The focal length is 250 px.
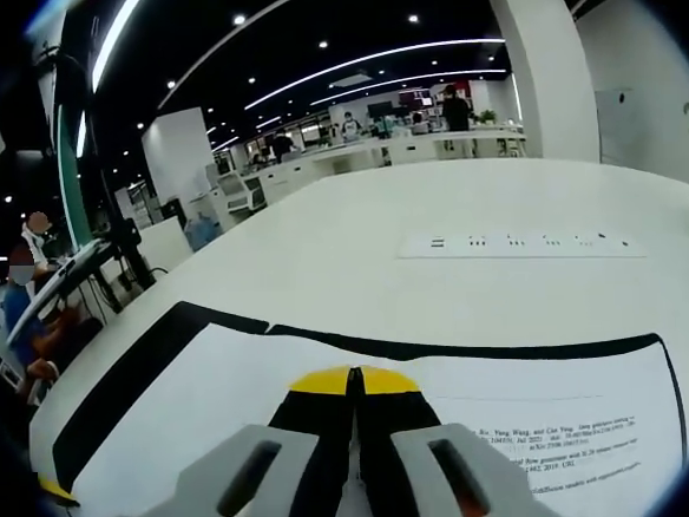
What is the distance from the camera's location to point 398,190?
1.550 feet

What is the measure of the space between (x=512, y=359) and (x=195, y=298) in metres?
0.332

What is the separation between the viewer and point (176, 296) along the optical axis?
29.9cm

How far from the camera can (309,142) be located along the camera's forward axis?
5.154 meters

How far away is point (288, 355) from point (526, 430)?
0.142m

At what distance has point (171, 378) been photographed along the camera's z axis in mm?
152

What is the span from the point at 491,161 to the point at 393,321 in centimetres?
65.9

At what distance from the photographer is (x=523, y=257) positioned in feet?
0.594

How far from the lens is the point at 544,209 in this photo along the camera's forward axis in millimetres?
252

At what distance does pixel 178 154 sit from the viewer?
3485 mm

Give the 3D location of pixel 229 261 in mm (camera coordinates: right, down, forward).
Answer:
(-178, 4, 358)

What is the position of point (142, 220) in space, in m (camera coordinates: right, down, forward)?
(-4.217, -0.809, 3.884)

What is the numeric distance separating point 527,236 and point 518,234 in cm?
1.2

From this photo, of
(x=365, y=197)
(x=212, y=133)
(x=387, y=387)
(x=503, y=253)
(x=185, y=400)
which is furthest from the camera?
(x=212, y=133)

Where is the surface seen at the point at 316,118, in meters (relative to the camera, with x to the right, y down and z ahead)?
(-0.637, -3.145, 4.964)

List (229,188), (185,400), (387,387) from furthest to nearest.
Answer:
(229,188) > (185,400) > (387,387)

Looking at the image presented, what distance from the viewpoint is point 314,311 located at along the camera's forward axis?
0.198 meters

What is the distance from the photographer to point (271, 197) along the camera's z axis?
8.494 ft

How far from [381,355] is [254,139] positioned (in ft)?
18.997

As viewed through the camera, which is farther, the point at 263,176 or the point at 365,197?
the point at 263,176

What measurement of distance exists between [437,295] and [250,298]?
0.179 meters

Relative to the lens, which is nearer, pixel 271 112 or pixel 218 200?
pixel 218 200

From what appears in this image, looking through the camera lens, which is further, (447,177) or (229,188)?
(229,188)
